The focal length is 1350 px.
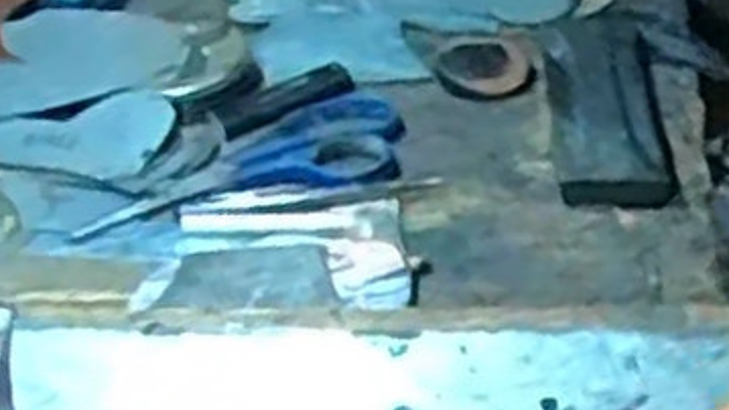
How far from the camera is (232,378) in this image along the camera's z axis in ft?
1.810

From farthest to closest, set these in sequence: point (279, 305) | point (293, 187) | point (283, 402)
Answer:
point (293, 187), point (279, 305), point (283, 402)

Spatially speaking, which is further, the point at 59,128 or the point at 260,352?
the point at 59,128

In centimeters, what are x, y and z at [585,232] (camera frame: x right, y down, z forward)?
(10.4, 1.3, 63.8)

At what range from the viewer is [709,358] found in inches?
20.38

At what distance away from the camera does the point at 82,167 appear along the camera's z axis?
2.324ft

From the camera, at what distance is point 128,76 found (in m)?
0.747

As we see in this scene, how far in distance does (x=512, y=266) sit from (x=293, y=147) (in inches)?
5.66

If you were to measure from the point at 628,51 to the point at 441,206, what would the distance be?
15.5cm

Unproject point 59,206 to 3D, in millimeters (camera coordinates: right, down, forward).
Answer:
(-157, 1, 694)

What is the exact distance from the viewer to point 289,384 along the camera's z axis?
54.4cm

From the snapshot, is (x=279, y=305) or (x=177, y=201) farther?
(x=177, y=201)

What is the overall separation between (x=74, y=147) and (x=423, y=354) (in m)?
0.266

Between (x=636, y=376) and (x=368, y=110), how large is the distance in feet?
0.851

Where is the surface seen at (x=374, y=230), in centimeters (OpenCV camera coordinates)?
(0.5, 1.2, 64.6)

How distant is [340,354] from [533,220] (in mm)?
143

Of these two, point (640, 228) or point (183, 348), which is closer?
point (183, 348)

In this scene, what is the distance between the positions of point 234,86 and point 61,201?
0.377 ft

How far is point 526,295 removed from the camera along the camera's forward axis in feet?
1.991

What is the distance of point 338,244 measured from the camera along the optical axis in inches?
25.07

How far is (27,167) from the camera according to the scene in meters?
0.718

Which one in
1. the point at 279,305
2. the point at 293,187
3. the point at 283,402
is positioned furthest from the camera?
the point at 293,187

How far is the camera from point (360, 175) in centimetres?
67.8
